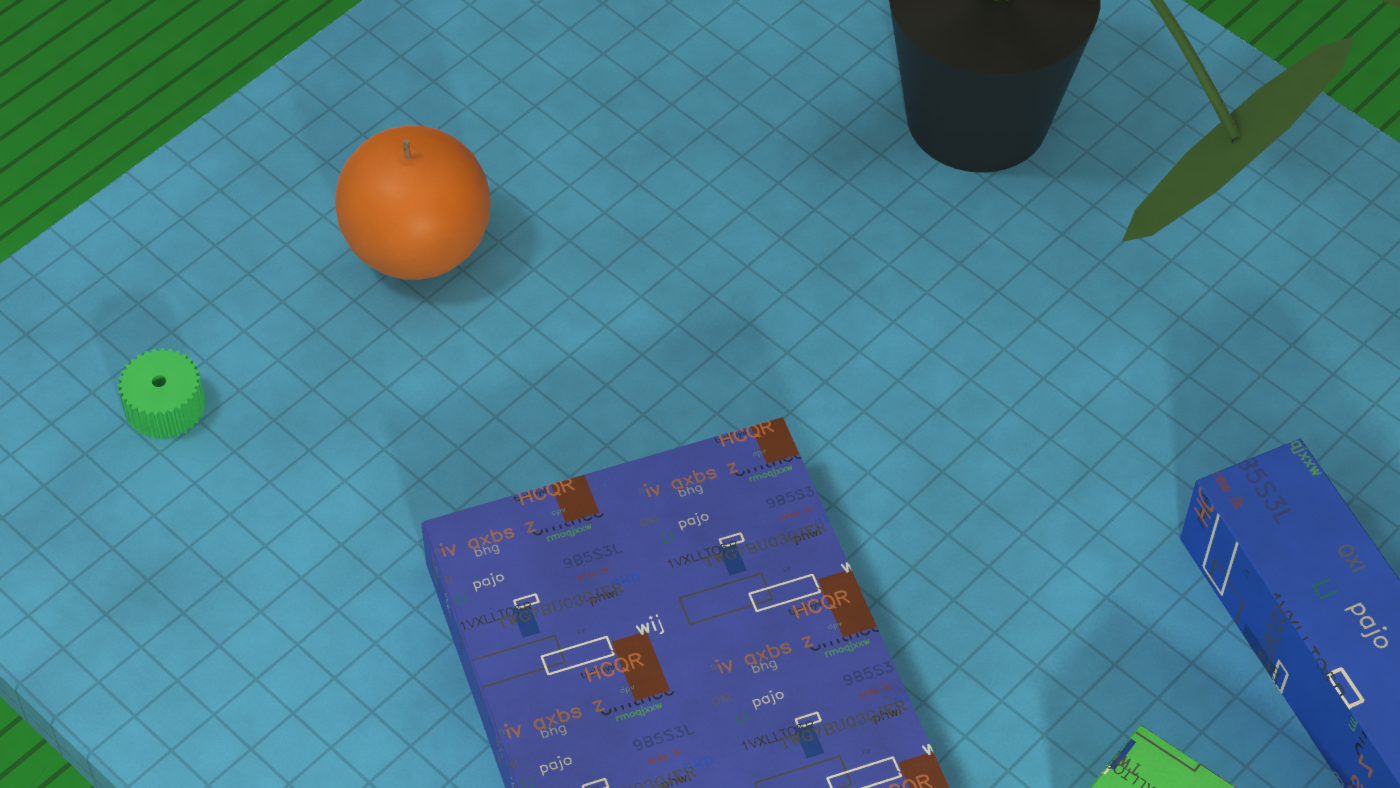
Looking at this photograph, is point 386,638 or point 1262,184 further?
point 1262,184

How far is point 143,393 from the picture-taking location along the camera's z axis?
119.5cm

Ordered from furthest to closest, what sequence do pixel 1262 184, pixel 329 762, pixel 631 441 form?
pixel 1262 184 > pixel 631 441 > pixel 329 762

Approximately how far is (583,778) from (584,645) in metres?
0.056

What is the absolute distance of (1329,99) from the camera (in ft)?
4.314

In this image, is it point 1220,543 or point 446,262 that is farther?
point 446,262

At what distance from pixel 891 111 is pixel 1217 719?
1.074ft

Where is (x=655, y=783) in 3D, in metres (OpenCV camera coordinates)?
(-0.016, 0.144, 1.081)

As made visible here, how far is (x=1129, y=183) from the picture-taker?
4.220 ft

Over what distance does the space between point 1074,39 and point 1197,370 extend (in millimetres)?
148

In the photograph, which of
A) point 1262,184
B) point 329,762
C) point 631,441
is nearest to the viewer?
point 329,762

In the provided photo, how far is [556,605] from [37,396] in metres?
0.252

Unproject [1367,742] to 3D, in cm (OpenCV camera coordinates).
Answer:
(24.7, 12.9, 108.3)

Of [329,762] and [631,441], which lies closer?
[329,762]

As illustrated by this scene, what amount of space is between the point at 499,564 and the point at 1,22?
134.7 centimetres

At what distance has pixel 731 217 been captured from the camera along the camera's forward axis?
4.177 ft

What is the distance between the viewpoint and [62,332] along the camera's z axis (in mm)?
1234

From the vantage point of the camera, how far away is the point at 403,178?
1208 mm

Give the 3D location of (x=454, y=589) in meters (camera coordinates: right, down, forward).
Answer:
(-0.095, 0.075, 1.128)

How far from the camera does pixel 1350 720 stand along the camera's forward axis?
3.576 ft

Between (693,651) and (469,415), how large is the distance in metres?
0.163

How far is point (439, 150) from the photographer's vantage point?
47.93 inches

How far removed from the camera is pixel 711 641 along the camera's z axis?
1.116m
